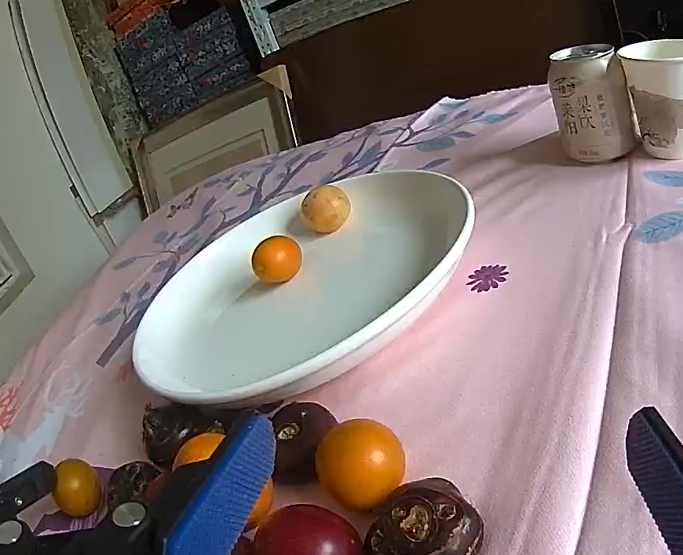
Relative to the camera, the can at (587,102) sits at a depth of 31 cm.
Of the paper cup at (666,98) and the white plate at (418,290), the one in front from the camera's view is the white plate.
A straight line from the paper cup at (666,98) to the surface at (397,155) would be 29 cm long.
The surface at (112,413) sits 34 cm from the camera.
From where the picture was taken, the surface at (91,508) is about 24 cm away.
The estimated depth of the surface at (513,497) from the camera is 16 cm.
